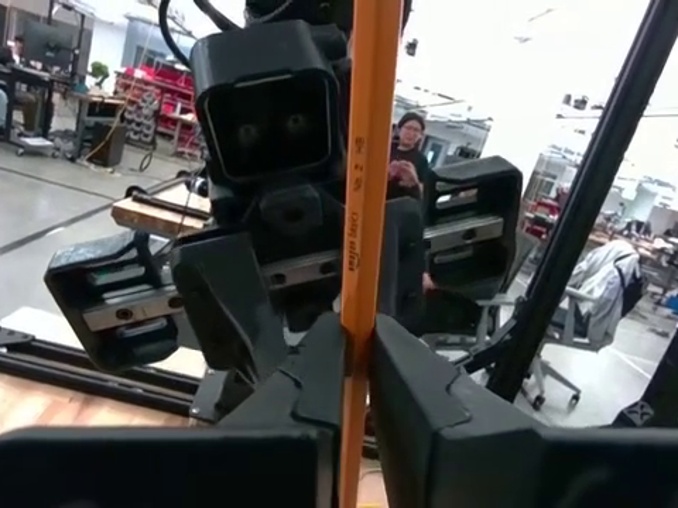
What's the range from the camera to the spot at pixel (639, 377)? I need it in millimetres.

4194

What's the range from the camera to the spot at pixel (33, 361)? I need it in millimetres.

632

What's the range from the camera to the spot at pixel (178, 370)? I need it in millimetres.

724

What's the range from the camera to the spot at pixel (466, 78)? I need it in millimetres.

4763

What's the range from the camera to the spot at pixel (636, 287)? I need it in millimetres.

2886

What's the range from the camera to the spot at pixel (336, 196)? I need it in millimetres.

184

